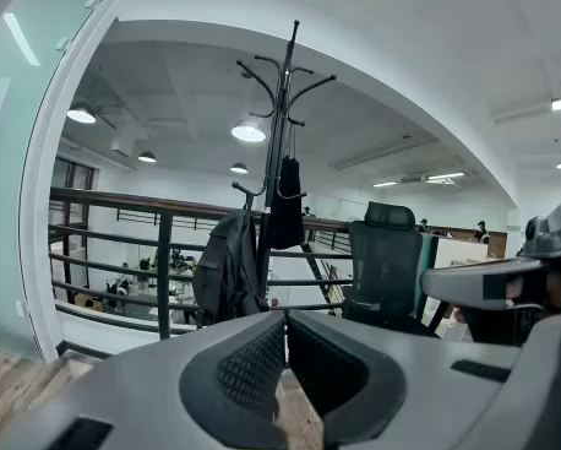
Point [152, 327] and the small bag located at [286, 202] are 112 cm apart.
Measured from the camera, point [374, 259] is 104 cm away.
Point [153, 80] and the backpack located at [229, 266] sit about 400 cm from each other.
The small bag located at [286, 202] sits 65 cm from the camera.
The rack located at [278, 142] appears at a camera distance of 63 cm.
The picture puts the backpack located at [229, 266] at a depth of 48 cm.
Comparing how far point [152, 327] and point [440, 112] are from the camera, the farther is point [440, 112].
